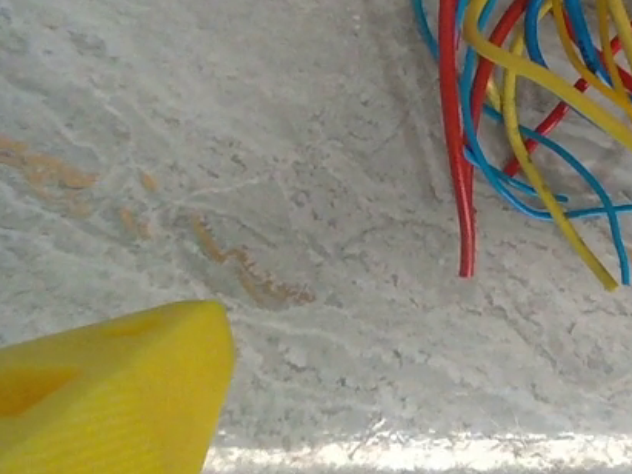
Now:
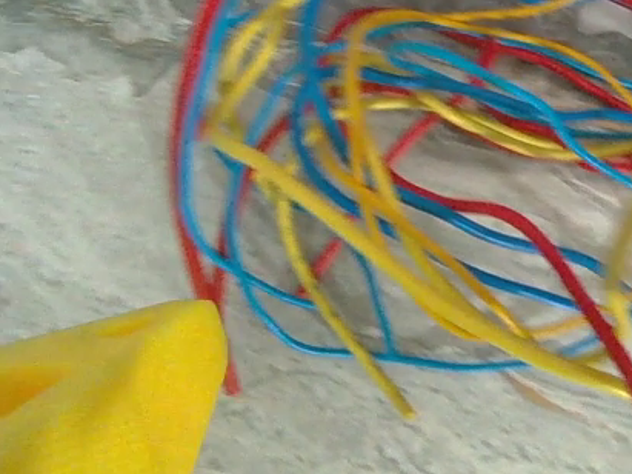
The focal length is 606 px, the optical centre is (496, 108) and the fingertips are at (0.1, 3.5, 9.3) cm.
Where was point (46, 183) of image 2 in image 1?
[155, 18]
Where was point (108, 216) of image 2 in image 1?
[220, 55]
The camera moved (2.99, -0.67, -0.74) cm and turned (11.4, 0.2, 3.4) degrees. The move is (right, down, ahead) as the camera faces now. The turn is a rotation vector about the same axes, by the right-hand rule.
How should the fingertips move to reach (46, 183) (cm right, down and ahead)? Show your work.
In image 1: (155, 18)
Lens distortion: small
With the camera's turn undone = (155, 18) rotated by (-11.4, -0.2, -3.4) degrees = (153, 159)
Parallax in x = 153 − 46 = 107 px
Pixels from centre = 153 − 496 = -343 px
Depth = (focal length × move right − pixels from centre × move ahead) ÷ parallax = (606 × 2.99 − (-343) × (-0.74)) ÷ 107 = (1811.94 − 253.82) ÷ 107 = 1558.12 ÷ 107 = 14.6 cm
Right of the camera ≈ -11.0 cm
Down from the camera ≈ 1.8 cm
From the fingertips = (right, down, depth) − fingertips = (-11.0, 1.8, 14.6) − (0.1, 3.5, 9.3) = (-11.1, -1.7, 5.3) cm
If I closed now, would that point be between the fingertips? no
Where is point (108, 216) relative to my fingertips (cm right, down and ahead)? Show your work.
In image 1: (220, 55)
Lens distortion: small
With the camera's turn undone = (220, 55) rotated by (-11.4, -0.2, -3.4) degrees = (217, 193)
Parallax in x = 217 − 108 = 109 px
Pixels from centre = 217 − 496 = -279 px
Depth = (focal length × move right − pixels from centre × move ahead) ÷ parallax = (606 × 2.99 − (-279) × (-0.74)) ÷ 109 = (1811.94 − 206.46) ÷ 109 = 1605.48 ÷ 109 = 14.7 cm
Right of the camera = (x − centre x) × depth ÷ focal length = (108 − 496) × 14.7 ÷ 606 = -9.4 cm
Down from the camera = (y − centre y) × depth ÷ focal length = (216 − 108) × 14.7 ÷ 606 = 2.6 cm
From the fingertips = (right, down, depth) − fingertips = (-9.4, 2.6, 14.7) − (0.1, 3.5, 9.3) = (-9.5, -0.9, 5.4) cm
If I closed now, would that point be between the fingertips? no
